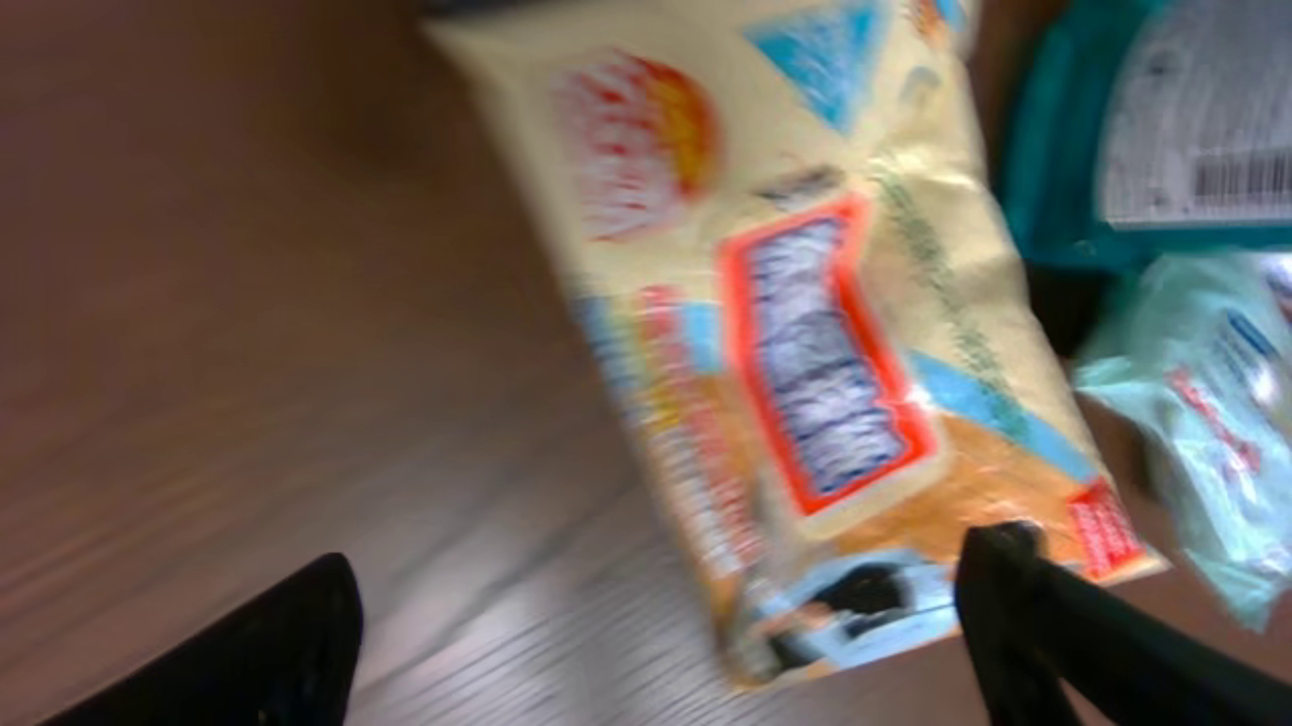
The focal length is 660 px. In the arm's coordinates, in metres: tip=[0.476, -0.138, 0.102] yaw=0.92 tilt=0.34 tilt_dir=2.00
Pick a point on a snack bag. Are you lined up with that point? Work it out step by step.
Snack bag: at (737, 134)
Spot straight below the gripper: (582, 431)
Error right in the picture: about 0.031 m
Error up in the picture: about 0.079 m
Picture right, in the arm's axes = (cos(yaw), sin(yaw)) = (cos(0.92), sin(0.92)) = (0.606, 0.796)
Picture up, in the arm's axes = (-sin(yaw), cos(yaw)) = (-0.796, 0.606)
Move = error right * picture right + error up * picture up = 0.031 * (0.606, 0.796) + 0.079 * (-0.796, 0.606) = (-0.044, 0.073) m
Target = tip + move = (0.476, -0.138) + (-0.044, 0.073) = (0.432, -0.065) m
Distance to move = sqrt((-0.044)^2 + 0.073^2) = 0.085 m
Lined up (within 0.02 m)? 0.085 >= 0.02, so no
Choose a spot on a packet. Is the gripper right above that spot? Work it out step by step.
Packet: at (1186, 353)
Spot straight below the gripper: (582, 431)
Error right in the picture: about 0.170 m
Error up in the picture: about 0.026 m
Picture right, in the arm's axes = (cos(yaw), sin(yaw)) = (cos(0.92), sin(0.92)) = (0.606, 0.796)
Picture up, in the arm's axes = (-sin(yaw), cos(yaw)) = (-0.796, 0.606)
Move = error right * picture right + error up * picture up = 0.170 * (0.606, 0.796) + 0.026 * (-0.796, 0.606) = (0.082, 0.151) m
Target = tip + move = (0.476, -0.138) + (0.082, 0.151) = (0.558, 0.013) m
Distance to move = sqrt(0.082^2 + 0.151^2) = 0.172 m
Lined up (within 0.02 m)? 0.172 >= 0.02, so no
